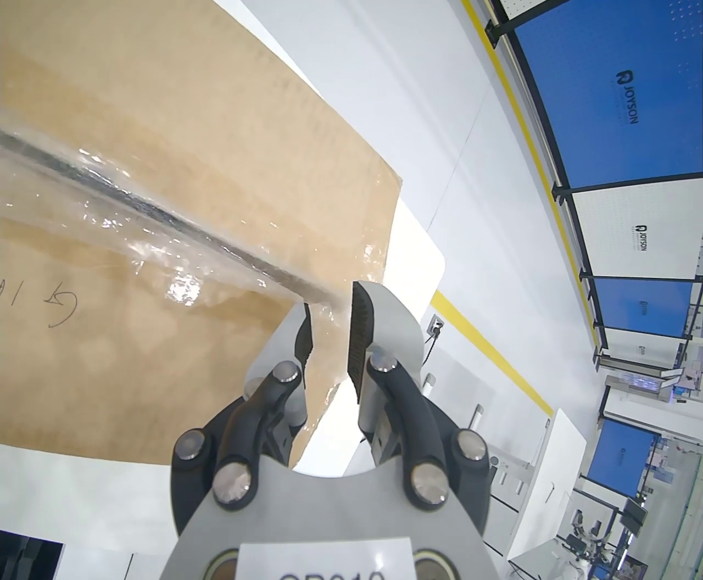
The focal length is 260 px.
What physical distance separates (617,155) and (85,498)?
3.13 meters

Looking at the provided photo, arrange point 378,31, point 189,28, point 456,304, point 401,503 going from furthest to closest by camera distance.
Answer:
point 456,304
point 378,31
point 189,28
point 401,503

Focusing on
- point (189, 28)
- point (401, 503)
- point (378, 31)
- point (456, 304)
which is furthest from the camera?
point (456, 304)

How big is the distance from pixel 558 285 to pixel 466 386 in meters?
1.90

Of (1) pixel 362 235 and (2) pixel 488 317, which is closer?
(1) pixel 362 235

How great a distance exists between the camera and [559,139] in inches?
78.11

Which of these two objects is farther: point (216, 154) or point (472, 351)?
point (472, 351)

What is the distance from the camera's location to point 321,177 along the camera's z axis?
16.8 centimetres

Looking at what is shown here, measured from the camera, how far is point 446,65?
4.408 feet

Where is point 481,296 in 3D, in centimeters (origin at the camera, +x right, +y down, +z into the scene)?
(85.6, 4.5, 162.5)

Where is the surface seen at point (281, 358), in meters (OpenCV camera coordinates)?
(-0.022, 0.025, 0.094)

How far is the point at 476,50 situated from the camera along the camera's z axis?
59.36 inches

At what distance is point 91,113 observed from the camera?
10.5 centimetres

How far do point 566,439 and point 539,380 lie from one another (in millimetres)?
1606

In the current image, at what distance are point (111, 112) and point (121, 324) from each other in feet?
0.32

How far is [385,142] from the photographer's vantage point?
42.81 inches

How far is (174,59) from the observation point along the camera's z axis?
11.9 centimetres

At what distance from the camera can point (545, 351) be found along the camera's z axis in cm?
242.8

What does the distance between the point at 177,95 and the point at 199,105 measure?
1.0 cm

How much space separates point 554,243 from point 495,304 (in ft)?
4.55

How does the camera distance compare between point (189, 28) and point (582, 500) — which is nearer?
point (189, 28)

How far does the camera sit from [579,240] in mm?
2721

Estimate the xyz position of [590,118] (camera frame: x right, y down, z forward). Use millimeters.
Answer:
(1800, -1253, 1737)
